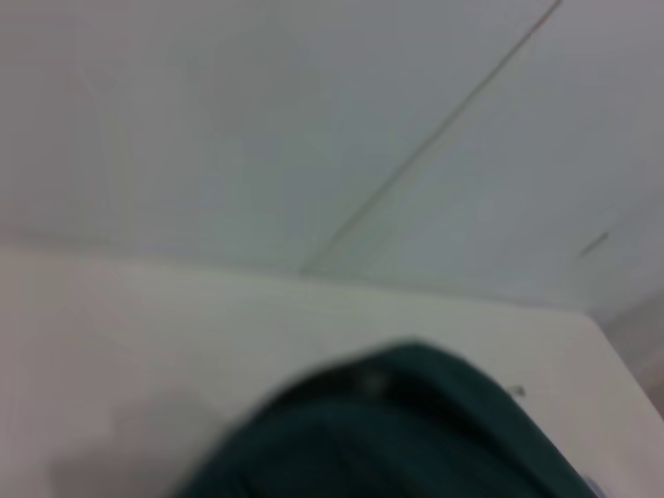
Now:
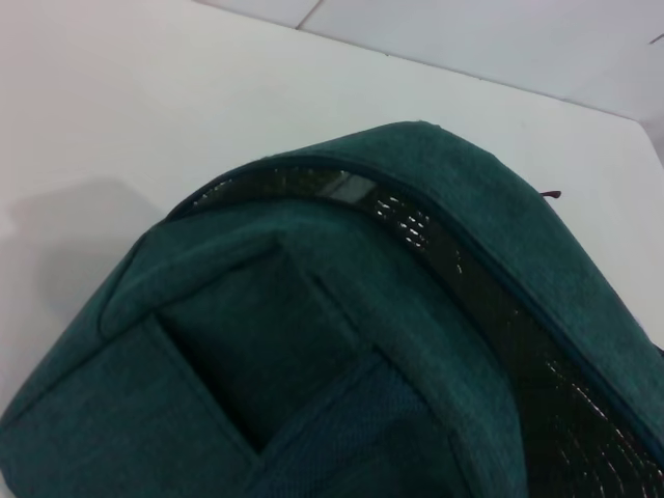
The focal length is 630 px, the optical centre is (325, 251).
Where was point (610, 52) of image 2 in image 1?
[545, 267]
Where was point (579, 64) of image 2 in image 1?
[522, 278]
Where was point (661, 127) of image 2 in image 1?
[604, 317]
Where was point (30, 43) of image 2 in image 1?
[116, 318]
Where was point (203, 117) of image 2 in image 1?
[240, 357]
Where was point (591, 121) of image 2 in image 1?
[543, 320]
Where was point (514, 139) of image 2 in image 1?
[481, 343]
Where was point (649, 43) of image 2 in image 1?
[576, 257]
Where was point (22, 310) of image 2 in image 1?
out of view
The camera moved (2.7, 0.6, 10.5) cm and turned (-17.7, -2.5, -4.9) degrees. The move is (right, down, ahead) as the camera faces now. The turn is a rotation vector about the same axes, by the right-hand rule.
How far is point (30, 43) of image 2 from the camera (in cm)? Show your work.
Match in image 1: (116, 318)
Lens distortion: small
With the camera's turn undone = (116, 318) rotated by (17.7, 2.5, 4.9) degrees = (146, 105)
Parallax in x = 146 − 30 = 116 px
Pixels from centre = 146 − 325 = -179 px
Depth = (focal length × move right − pixels from centre × move ahead) ÷ parallax = (630 × 2.7 − (-179) × 10.5) ÷ 116 = (1701 − (-1879.5)) ÷ 116 = 3580.5 ÷ 116 = 30.9 cm
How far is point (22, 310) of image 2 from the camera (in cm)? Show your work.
Match in image 1: out of view, so can't triangulate
Depth ≈ 26.5 cm
